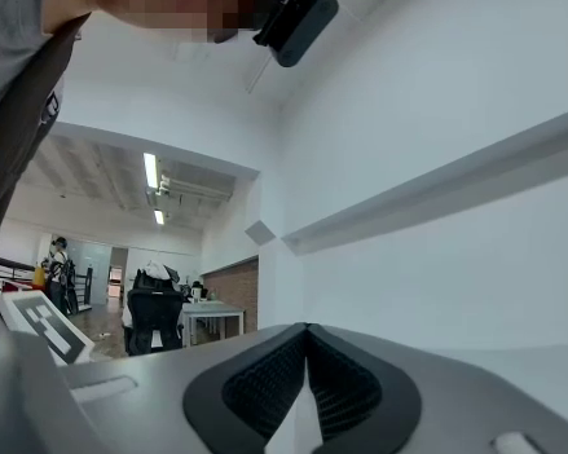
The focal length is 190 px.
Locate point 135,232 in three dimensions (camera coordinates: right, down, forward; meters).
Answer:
(-5.188, 0.168, 6.112)

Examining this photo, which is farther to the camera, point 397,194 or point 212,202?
point 212,202

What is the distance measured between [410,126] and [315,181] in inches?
28.33

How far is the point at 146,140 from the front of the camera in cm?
138.7

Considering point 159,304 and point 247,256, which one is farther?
point 247,256

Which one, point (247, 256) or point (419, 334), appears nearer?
point (419, 334)

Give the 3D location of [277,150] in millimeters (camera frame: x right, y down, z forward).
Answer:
(-80, -798, 1979)

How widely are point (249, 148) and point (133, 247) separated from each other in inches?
256.30

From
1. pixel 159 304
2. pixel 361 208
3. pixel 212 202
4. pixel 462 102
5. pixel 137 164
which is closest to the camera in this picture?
pixel 462 102

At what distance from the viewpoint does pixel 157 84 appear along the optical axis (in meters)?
1.498

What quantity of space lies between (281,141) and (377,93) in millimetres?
1217

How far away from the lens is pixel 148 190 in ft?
12.322

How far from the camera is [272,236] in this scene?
5.499 ft

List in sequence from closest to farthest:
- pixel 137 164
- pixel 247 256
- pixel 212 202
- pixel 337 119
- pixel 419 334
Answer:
pixel 419 334 < pixel 337 119 < pixel 247 256 < pixel 137 164 < pixel 212 202

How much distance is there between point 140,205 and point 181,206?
1935 mm

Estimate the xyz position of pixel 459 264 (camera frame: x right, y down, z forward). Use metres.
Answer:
(0.697, 0.153, 0.586)

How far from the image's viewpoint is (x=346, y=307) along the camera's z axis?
43.40 inches

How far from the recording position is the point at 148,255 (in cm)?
613.8

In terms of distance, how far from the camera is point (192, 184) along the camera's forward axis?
3.476 meters

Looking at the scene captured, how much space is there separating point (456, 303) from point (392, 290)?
1.029 feet

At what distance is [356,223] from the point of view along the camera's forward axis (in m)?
1.137

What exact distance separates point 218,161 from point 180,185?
7.166 ft

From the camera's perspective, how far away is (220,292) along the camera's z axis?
4071mm
